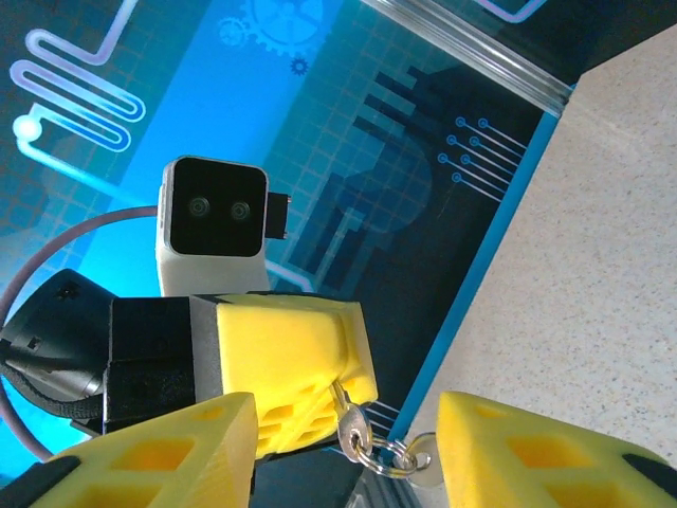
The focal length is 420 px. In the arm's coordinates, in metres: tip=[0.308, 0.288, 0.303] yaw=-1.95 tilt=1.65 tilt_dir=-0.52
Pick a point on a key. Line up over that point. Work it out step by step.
Key: pixel (353, 431)
Spot straight below the gripper: right of the picture
Gap right in the picture: about -0.010 m
Gap up in the picture: about 0.008 m
Picture right, in the arm's axes = (cos(yaw), sin(yaw)) = (cos(-1.95), sin(-1.95)) = (-0.370, -0.929)
Picture up, in the arm's axes = (-sin(yaw), cos(yaw)) = (0.929, -0.370)
Move = gap right * picture right + gap up * picture up = -0.010 * (-0.370, -0.929) + 0.008 * (0.929, -0.370) = (0.011, 0.006) m
Goal = tip + move = (0.308, 0.288) + (0.011, 0.006) = (0.319, 0.294) m
Length of the move = sqrt(0.011^2 + 0.006^2) = 0.013 m
Lined up to begin with (within 0.02 m)? 0.013 < 0.02, so yes
